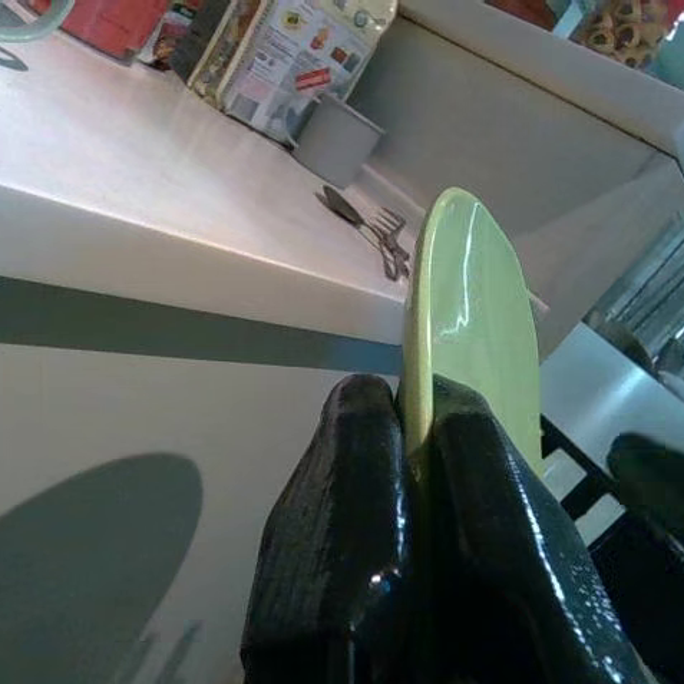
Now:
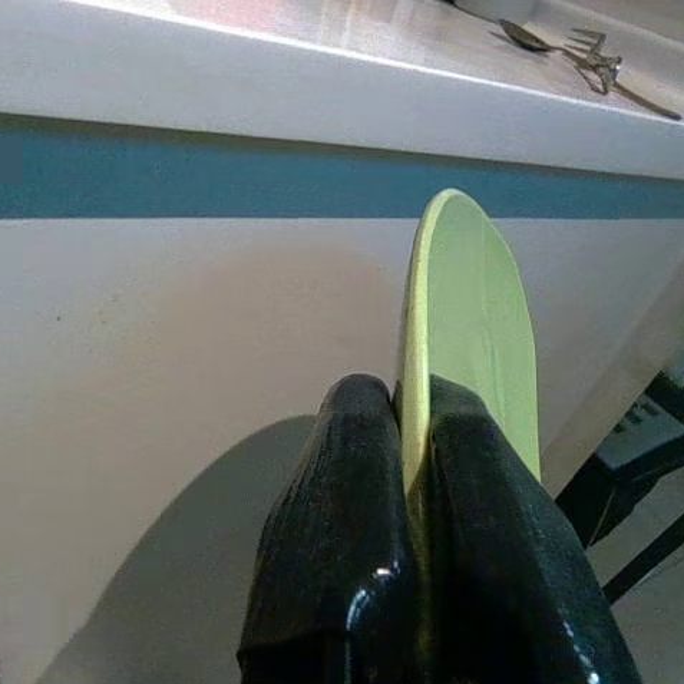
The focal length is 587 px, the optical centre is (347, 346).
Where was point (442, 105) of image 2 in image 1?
[258, 283]
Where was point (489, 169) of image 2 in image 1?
[293, 332]
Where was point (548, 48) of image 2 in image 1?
[360, 221]
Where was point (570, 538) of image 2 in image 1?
on the gripper
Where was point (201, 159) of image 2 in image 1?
[19, 297]
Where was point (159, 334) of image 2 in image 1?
out of view
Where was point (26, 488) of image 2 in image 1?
out of view
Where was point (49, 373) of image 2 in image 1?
out of view
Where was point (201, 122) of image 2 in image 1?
[28, 273]
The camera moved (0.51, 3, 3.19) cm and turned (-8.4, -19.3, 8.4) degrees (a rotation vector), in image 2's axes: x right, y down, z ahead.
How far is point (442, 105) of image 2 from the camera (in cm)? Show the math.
Match in image 1: (258, 283)
Lens distortion: small
Corrected for the turn = (258, 283) rotated by (8.4, 19.3, -8.4) degrees = (442, 192)
Parallax in y = 192 - 105 = 87 px
Pixels from centre = 192 - 346 = -154 px
Depth = (focal length · move down - pixels from centre · move ahead) / parallax = (587 · 3 - (-154) · 3.19) / 87 = (1761 - (-491.26)) / 87 = 2252.26 / 87 = 25.9 cm
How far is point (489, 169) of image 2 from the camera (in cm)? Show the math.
Match in image 1: (293, 332)
Lens distortion: small
Corrected for the turn = (293, 332) rotated by (8.4, 19.3, -8.4) degrees = (486, 236)
Parallax in y = 236 - 169 = 67 px
Pixels from centre = 236 - 346 = -110 px
Depth = (focal length · move down - pixels from centre · move ahead) / parallax = (587 · 3 - (-110) · 3.19) / 67 = (1761 - (-350.9)) / 67 = 2111.9 / 67 = 31.5 cm
